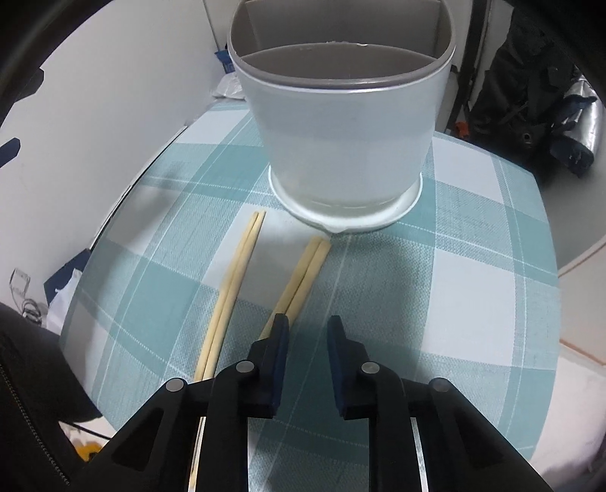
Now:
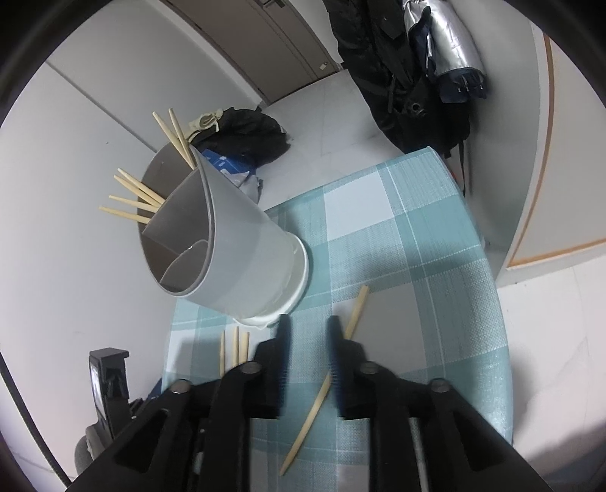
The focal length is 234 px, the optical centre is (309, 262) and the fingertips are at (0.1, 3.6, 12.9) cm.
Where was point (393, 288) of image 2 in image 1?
[497, 268]
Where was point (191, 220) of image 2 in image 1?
[344, 27]
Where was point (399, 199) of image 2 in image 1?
[508, 194]
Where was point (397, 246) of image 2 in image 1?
[505, 232]
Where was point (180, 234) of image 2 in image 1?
[315, 31]
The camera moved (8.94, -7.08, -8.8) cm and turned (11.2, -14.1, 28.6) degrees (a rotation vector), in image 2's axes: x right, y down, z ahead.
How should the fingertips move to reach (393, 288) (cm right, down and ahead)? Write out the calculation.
In image 1: (497, 268)
Lens distortion: too large to triangulate
Depth by eye ≈ 18.6 cm
Right of the camera ≈ 7.1 cm
Down from the camera ≈ 2.2 cm
From the fingertips = (right, down, depth) - fingertips = (7.1, 2.2, 18.6) - (0.1, 3.6, 12.9) = (7.0, -1.4, 5.7) cm
If I closed now, would that point be between the fingertips? no
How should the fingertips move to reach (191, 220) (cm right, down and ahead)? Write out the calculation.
In image 1: (344, 27)
Lens distortion: too large to triangulate
Depth by eye ≈ 19.0 cm
Right of the camera ≈ -10.7 cm
Down from the camera ≈ -3.8 cm
From the fingertips = (right, down, depth) - fingertips = (-10.7, -3.8, 19.0) - (0.1, 3.6, 12.9) = (-10.8, -7.4, 6.1) cm
If I closed now, would that point be between the fingertips? no
